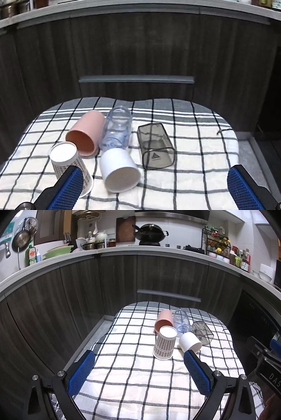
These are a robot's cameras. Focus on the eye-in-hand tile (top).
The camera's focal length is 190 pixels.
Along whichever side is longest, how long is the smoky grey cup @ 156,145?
4.0 inches
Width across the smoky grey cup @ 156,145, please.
2.6 inches
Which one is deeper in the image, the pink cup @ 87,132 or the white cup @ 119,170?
the pink cup
